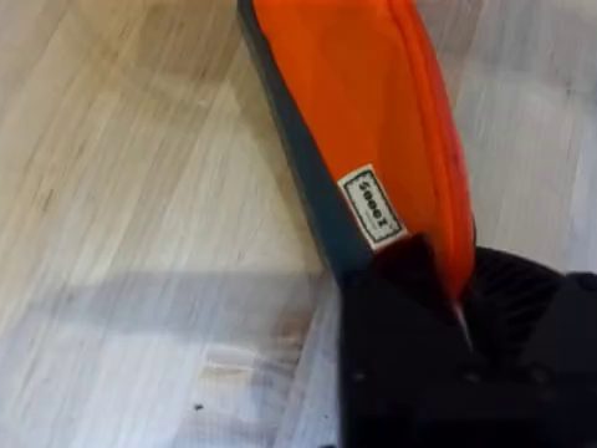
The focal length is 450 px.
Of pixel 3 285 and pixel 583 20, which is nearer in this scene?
pixel 3 285

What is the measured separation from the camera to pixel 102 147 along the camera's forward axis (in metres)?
0.26

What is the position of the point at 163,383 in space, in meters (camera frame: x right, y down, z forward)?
(-0.068, 0.081, 0.235)

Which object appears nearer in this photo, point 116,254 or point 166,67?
point 116,254

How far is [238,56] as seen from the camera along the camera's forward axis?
284 mm

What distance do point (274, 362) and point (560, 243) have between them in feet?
0.63

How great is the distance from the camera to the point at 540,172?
287 millimetres

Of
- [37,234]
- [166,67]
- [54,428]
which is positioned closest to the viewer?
[54,428]

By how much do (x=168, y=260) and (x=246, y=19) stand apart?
148 mm

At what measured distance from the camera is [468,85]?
29.4cm

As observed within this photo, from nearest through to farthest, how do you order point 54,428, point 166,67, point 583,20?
point 54,428
point 166,67
point 583,20

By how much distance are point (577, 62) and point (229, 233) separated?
0.27 m

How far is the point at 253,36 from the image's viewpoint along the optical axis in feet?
0.87

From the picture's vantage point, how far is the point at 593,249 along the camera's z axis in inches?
10.97

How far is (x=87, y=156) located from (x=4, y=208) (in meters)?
0.05

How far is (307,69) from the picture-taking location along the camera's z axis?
218 mm

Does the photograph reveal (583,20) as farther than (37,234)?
Yes

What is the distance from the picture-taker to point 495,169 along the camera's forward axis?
28.3cm

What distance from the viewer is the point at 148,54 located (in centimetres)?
28.1

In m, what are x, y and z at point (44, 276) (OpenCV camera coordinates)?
(-0.130, 0.027, 0.244)

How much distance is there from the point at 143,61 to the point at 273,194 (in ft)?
0.37

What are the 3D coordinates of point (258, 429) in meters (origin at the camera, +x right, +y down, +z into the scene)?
(-0.021, 0.106, 0.235)

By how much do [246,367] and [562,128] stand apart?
0.841 ft
